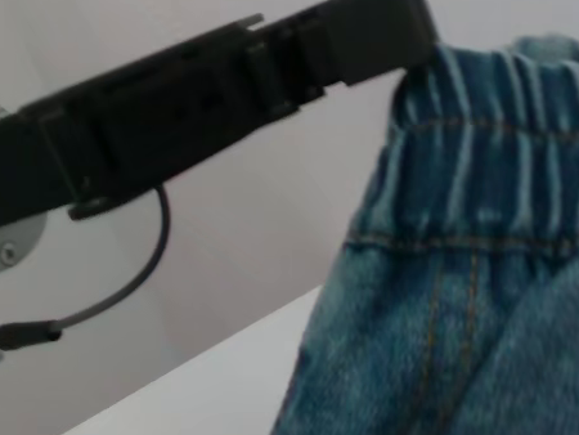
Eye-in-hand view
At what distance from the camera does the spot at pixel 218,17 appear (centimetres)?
65.2 cm
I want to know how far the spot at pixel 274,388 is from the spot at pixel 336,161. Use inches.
7.2 in
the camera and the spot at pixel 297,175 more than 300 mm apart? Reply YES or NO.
YES
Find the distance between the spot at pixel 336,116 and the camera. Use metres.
0.602 m
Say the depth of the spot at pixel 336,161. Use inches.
24.8 in
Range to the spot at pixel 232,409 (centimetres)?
58.6 cm
